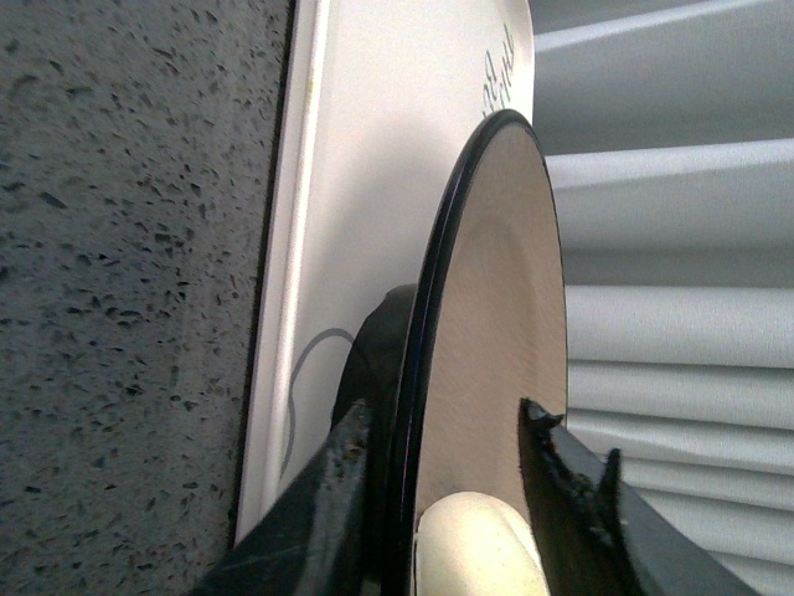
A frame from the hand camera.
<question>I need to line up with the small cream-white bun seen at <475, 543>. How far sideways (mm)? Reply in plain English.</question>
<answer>The TCP must translate sideways to align with the small cream-white bun seen at <475, 543>, by 11mm to the right.</answer>
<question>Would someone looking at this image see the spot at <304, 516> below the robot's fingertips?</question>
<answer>Yes.</answer>
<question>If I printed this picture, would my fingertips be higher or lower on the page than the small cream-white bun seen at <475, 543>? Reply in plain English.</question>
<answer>The fingertips are higher in the picture.</answer>
